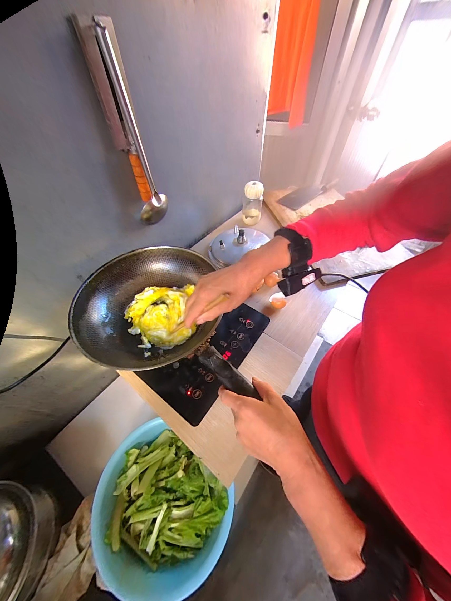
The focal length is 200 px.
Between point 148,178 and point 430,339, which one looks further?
point 148,178

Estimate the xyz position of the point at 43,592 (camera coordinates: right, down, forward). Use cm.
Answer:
(-37.7, 60.5, 42.1)

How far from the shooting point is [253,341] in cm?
46.1

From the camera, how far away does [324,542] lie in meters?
0.191

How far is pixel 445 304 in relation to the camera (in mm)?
156

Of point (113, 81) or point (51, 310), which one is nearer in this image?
point (113, 81)

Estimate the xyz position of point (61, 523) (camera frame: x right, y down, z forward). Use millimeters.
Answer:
(-394, 535, 488)

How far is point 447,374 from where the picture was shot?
13.7 cm

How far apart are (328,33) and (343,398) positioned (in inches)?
73.82

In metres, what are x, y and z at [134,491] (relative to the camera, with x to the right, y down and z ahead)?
(-0.224, 0.470, 0.501)

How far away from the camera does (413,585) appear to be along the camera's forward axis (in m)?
0.167

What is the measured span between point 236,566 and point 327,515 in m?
1.107

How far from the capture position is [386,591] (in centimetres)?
16.2

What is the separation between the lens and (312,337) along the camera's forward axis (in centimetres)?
52.8

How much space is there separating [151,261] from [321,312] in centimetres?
48.4

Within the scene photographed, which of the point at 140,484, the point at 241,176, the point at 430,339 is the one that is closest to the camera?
the point at 430,339

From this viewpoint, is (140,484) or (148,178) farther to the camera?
(140,484)

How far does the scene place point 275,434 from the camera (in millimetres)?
238

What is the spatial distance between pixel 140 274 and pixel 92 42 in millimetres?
399

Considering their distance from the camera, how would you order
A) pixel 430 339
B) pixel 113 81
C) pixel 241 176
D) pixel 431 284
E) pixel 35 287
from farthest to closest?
1. pixel 241 176
2. pixel 35 287
3. pixel 113 81
4. pixel 431 284
5. pixel 430 339

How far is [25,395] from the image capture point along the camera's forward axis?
0.509 meters

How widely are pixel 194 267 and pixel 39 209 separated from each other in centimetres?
31.3

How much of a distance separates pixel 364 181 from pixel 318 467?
2.017 m
